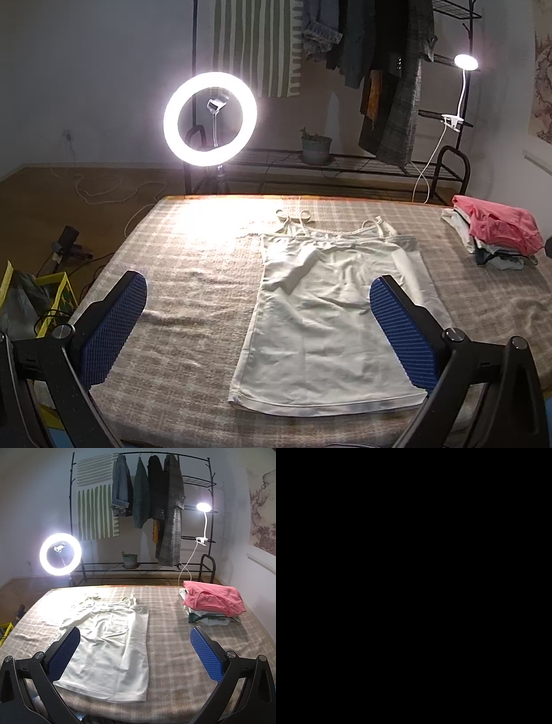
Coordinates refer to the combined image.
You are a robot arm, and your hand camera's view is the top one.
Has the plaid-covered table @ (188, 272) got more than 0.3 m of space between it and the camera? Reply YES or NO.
YES
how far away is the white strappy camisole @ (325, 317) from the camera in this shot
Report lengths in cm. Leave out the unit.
40.0
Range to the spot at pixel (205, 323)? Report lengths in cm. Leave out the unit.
38.7
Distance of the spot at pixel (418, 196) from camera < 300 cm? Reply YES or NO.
YES
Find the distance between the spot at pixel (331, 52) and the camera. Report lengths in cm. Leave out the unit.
86.2
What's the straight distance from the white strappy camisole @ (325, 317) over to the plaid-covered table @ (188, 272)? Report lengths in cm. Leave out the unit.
25.6
